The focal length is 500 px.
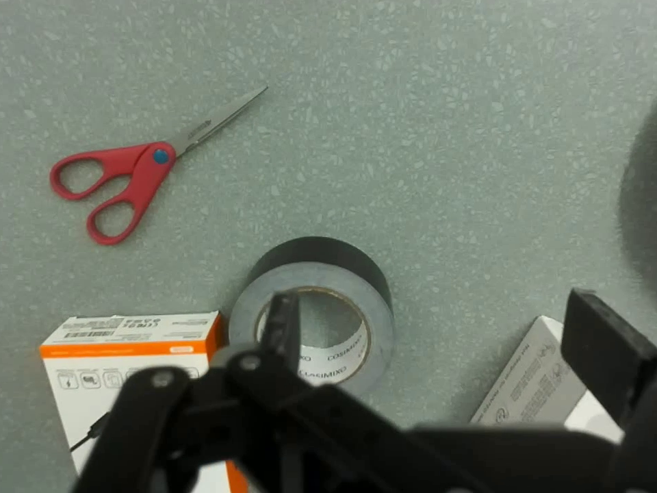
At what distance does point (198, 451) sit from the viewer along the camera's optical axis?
113 mm

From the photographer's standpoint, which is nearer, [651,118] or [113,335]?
[651,118]

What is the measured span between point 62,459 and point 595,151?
52.4 centimetres

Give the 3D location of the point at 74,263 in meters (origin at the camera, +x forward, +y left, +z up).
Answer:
(0.398, 0.200, -0.014)

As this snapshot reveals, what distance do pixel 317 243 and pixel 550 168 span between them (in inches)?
6.80

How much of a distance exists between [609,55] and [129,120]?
0.326 meters

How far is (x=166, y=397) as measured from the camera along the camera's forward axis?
0.336ft

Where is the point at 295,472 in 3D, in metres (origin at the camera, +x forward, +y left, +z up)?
(0.098, 0.006, -0.044)

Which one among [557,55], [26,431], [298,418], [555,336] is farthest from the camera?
[26,431]

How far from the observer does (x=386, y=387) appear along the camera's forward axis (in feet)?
1.389

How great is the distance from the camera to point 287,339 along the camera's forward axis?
0.429ft

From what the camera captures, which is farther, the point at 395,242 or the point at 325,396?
the point at 395,242

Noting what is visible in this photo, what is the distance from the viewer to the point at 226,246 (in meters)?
0.386

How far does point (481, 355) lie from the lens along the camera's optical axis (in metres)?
0.407

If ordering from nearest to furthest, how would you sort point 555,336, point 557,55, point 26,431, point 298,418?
point 298,418
point 557,55
point 555,336
point 26,431

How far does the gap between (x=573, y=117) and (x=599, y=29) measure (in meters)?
0.055

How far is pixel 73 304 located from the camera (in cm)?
41.2

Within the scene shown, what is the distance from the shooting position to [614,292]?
1.254ft

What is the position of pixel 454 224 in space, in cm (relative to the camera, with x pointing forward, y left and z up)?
(36.9, -9.3, 1.6)

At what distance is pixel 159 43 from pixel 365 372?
264mm

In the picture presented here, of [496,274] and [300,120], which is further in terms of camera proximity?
[496,274]

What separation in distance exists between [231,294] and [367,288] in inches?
4.88

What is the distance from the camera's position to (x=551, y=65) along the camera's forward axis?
0.328 metres
